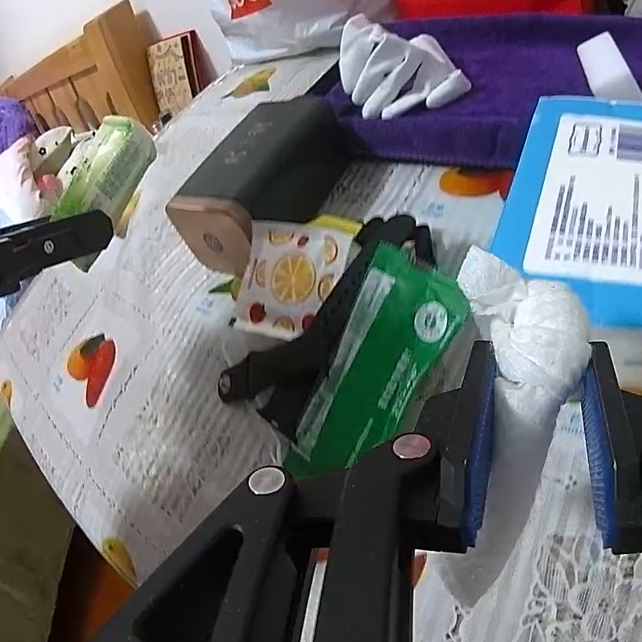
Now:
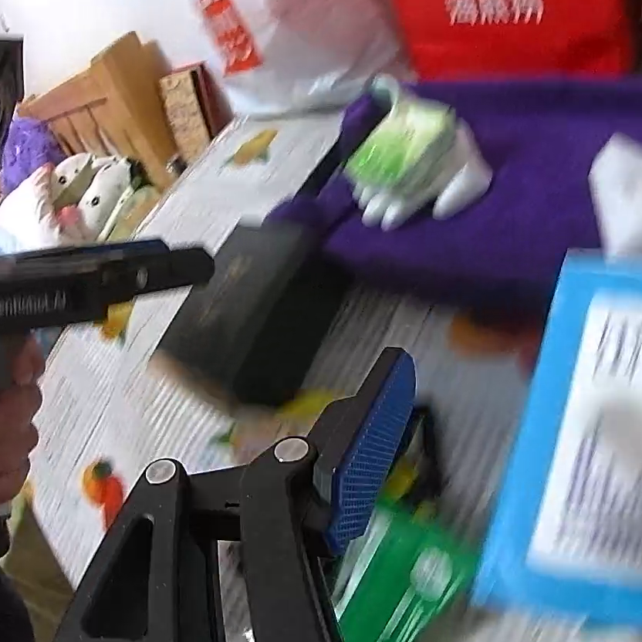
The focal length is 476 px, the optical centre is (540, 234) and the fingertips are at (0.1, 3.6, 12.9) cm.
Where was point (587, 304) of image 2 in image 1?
[559, 117]
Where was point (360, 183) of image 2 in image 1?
[360, 86]
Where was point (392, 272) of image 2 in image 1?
[392, 134]
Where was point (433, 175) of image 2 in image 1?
[423, 81]
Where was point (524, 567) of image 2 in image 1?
[520, 272]
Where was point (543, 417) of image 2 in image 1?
[526, 186]
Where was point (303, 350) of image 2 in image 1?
[309, 201]
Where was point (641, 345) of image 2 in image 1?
[601, 140]
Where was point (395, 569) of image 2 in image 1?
[396, 324]
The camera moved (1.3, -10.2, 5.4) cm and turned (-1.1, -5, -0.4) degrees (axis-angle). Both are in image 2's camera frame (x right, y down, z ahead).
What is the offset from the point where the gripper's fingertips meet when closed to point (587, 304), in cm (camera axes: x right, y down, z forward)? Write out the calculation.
Same point in image 1: (559, 117)
Lens distortion: small
With the camera's turn undone = (559, 117) rotated by (1.1, 5, 0.4) degrees = (602, 107)
Disparity in y = 107 - 304 = -197 px
Pixels from centre = 107 - 234 = -127 px
Depth = (focal length · move down - pixels from centre · move ahead) / disparity = (476 · (-10.2) - (-127) · 5.4) / (-197) = (-4855.2 - (-685.8)) / (-197) = -4169.4 / (-197) = 21.2 cm
Right of the camera = (x - centre x) · depth / focal length = (587 - 540) · 21.2 / 476 = 2.1 cm
Down from the camera = (y - centre y) · depth / focal length = (304 - 234) · 21.2 / 476 = 3.1 cm
From the fingertips = (right, down, depth) - fingertips = (2.1, 3.1, 21.2) - (0.1, 3.6, 12.9) = (2.0, -0.5, 8.3) cm
Would closing now pinch that exact spot? no
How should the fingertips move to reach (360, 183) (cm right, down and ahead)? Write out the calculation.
Same point in image 1: (360, 86)
Lens distortion: too large to triangulate
Depth ≈ 32.1 cm
Right of the camera ≈ -12.8 cm
Down from the camera ≈ -3.7 cm
From the fingertips = (right, down, depth) - fingertips = (-12.8, -3.7, 32.1) - (0.1, 3.6, 12.9) = (-12.9, -7.3, 19.2) cm
Would closing now pinch that exact spot? no
